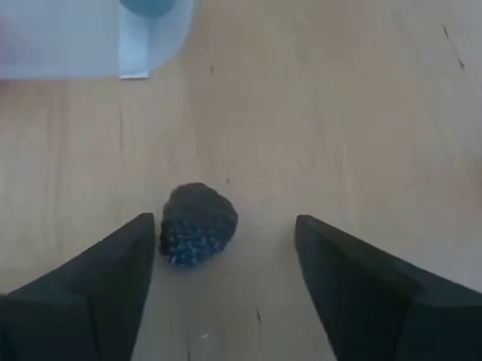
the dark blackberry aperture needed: 2.4 centimetres
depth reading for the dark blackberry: 10.5 centimetres
